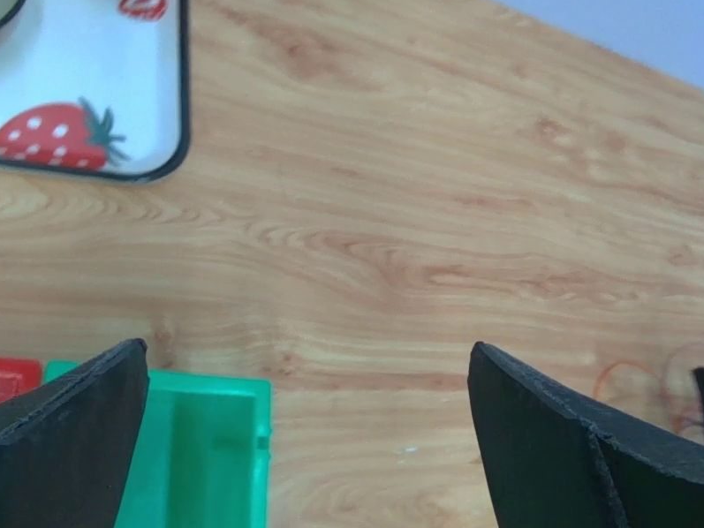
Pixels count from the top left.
- Has the point at column 289, row 438 got more than 20 centimeters of space between it and the camera? Reply YES or NO.
- YES
- Tell which is farther away: the point at column 569, row 353 or the point at column 136, row 461.
- the point at column 569, row 353
- The point at column 569, row 363 nearer to the lens than the point at column 293, row 120? Reply YES or NO.
- NO
- What's the depth of the point at column 652, row 363 in this frame? Report lengths in cm.
- about 63.8 centimeters
- In this image, is the point at column 369, row 456 over 24 centimeters away from the camera? Reply YES or NO.
- YES
- Judging from the image, how far is the point at column 569, row 363 from the point at column 569, row 353? Report lengths in cm.
- about 1.0 centimeters
- Tell me the distance between the point at column 369, row 456 and the point at column 289, row 438. Report lengths in cm.
- about 6.8 centimeters
